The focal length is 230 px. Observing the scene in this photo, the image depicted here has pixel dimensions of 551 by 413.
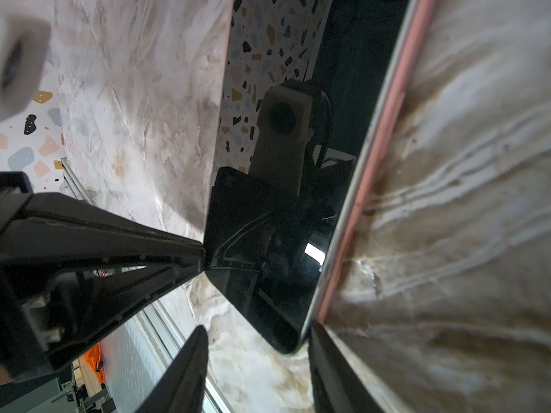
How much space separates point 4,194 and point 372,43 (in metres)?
0.166

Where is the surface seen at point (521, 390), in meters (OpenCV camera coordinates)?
(0.066, 0.046, 0.067)

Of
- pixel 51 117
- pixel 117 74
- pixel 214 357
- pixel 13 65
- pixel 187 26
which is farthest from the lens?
pixel 51 117

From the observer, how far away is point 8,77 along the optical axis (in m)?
0.061

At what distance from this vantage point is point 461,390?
3.00 inches

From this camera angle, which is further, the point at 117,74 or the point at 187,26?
the point at 117,74

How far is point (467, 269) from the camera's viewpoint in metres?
0.070

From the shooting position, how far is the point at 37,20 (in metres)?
0.065

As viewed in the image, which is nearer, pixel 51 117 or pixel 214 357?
pixel 214 357

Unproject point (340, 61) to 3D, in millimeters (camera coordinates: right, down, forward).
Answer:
(21, -45, 78)

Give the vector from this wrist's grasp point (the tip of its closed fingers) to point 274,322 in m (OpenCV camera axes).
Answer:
(0.007, 0.001, 0.014)

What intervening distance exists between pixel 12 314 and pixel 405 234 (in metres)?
0.136

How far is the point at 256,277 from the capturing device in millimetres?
112

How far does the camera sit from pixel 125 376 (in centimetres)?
40.3

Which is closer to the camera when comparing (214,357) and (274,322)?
(274,322)

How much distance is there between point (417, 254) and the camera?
0.077 m

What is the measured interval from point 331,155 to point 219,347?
155 mm

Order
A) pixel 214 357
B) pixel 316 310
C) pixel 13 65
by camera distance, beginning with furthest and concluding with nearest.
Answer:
pixel 214 357, pixel 316 310, pixel 13 65

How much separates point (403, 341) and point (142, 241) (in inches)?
4.45

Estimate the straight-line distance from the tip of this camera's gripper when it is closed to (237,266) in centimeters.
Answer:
3.4

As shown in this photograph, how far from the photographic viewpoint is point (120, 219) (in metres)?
0.112

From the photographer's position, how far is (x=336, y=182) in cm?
8.5

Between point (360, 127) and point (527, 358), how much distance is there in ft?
0.240

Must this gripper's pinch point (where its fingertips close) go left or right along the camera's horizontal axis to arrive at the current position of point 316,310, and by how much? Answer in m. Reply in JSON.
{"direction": "right", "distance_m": 0.025}

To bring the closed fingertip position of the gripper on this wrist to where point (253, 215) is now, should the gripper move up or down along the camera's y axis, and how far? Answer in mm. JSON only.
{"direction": "up", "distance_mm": 46}

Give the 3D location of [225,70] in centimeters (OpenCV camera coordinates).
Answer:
(-2.5, -6.2, 11.0)

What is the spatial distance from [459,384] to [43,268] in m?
0.144
